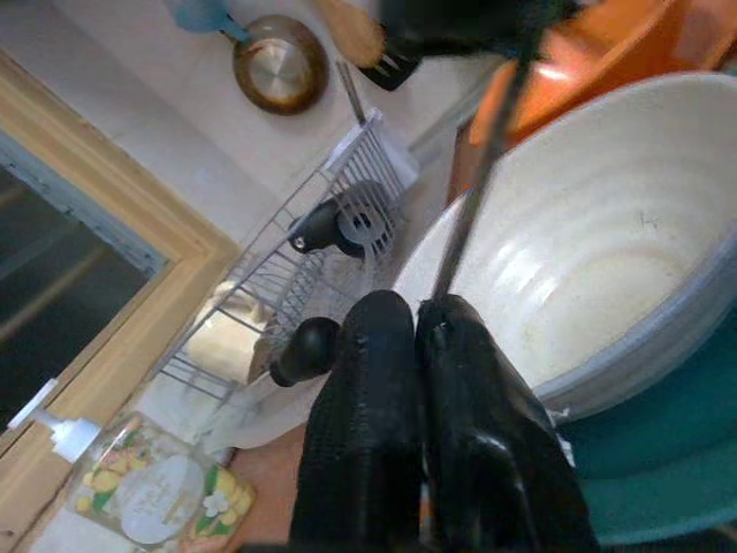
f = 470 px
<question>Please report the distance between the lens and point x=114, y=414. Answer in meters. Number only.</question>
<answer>0.485</answer>
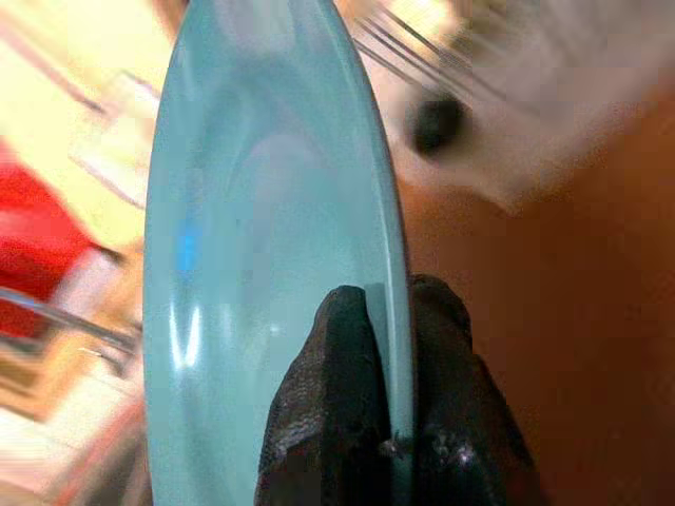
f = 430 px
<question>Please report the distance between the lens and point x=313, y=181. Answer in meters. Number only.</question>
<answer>0.126</answer>
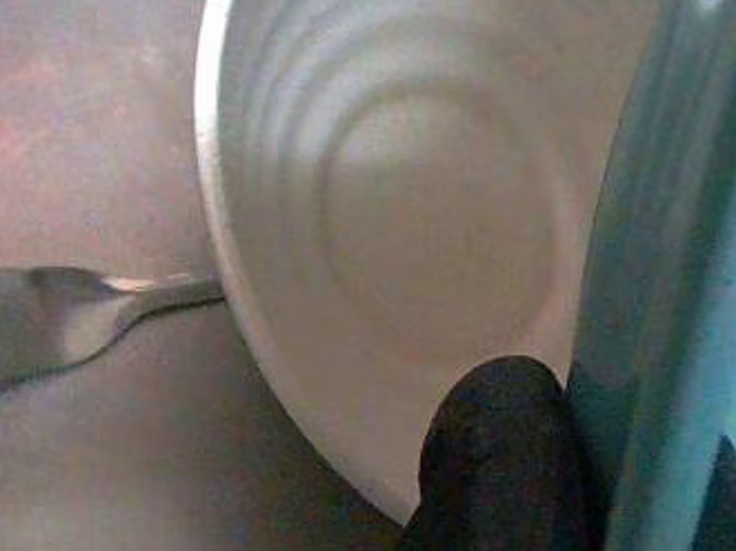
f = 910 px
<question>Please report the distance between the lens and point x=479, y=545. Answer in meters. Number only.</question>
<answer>0.061</answer>
